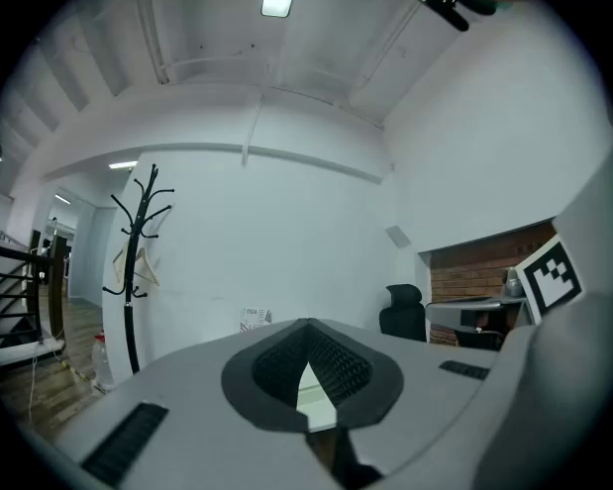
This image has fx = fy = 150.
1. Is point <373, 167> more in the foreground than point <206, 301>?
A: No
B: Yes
A: No
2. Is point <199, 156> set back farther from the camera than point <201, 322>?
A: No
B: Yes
B: Yes
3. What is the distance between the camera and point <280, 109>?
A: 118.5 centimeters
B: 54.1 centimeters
A: 118.5 centimeters
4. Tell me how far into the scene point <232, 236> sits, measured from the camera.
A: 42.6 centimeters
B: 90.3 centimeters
B: 90.3 centimeters
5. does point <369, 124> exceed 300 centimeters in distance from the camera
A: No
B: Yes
A: No
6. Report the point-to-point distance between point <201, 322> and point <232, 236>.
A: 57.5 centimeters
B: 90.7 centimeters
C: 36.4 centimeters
A: 57.5 centimeters
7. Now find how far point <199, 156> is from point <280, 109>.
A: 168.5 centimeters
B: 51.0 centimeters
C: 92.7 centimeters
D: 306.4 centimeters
C: 92.7 centimeters
